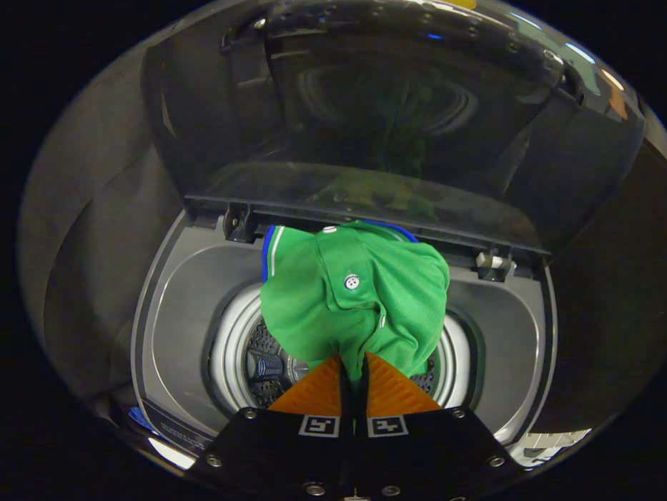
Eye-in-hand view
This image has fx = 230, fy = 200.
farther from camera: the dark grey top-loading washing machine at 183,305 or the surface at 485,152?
the dark grey top-loading washing machine at 183,305
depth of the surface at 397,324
13.8 centimeters
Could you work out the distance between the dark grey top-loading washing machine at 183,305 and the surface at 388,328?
18.2 centimeters
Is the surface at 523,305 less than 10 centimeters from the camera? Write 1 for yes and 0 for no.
0
